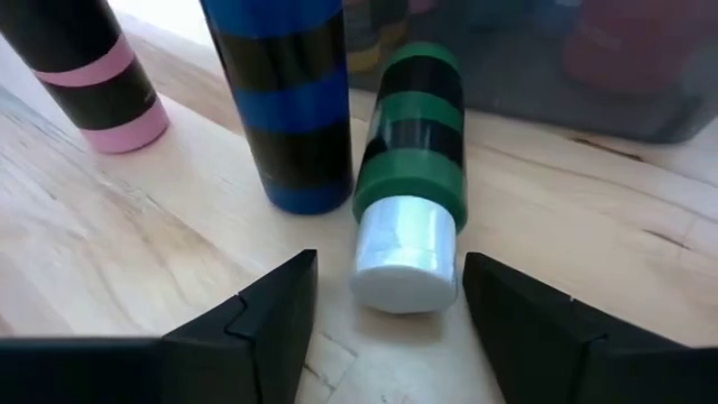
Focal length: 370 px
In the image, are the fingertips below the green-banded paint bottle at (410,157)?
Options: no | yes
yes
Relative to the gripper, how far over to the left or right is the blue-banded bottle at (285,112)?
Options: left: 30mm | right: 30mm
left: 30mm
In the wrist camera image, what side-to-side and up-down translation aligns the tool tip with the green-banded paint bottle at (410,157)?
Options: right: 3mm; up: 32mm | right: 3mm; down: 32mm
right: 3mm; up: 32mm
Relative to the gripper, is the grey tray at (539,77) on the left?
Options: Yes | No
No
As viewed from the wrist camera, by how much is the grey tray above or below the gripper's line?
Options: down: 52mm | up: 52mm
up: 52mm
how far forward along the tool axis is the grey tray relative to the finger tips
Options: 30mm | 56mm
56mm
